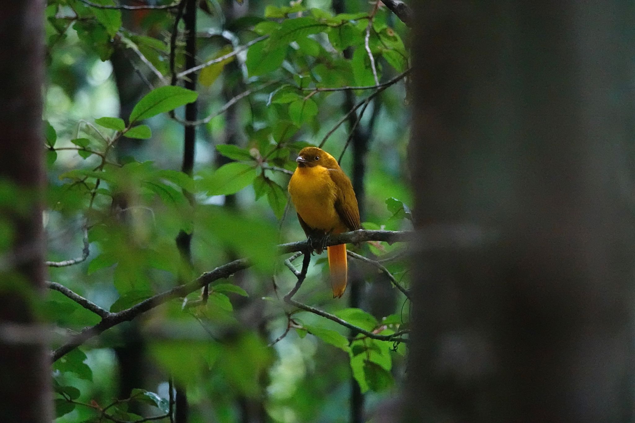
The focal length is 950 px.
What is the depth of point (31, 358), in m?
0.771
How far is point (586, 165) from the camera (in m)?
0.701
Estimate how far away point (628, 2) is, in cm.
70.6
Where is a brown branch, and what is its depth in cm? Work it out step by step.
Position in the image: (364, 101)
Opposite edges: (319, 146), (411, 68)
Apparent size = sqrt((411 - 319)^2 + (146 - 68)^2) = 121 px
Actual size: about 16.0 cm
Distance from the camera = focal length * actual size / apparent size = 950 * 16.0 / 121 = 125.6 cm
